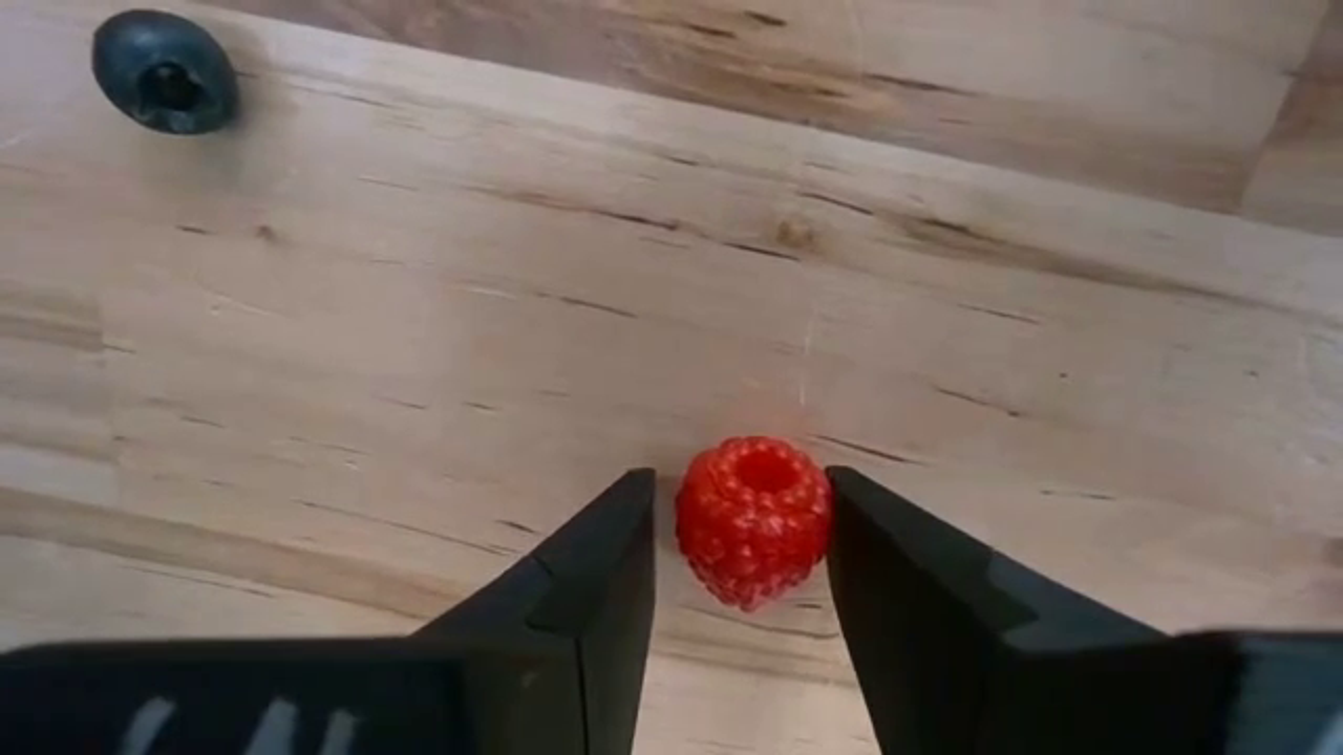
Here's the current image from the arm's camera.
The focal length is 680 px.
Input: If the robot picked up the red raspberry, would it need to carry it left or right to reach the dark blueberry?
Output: left
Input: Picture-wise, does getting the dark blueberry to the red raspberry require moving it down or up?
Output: down
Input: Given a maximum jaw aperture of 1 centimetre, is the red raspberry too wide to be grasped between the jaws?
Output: yes
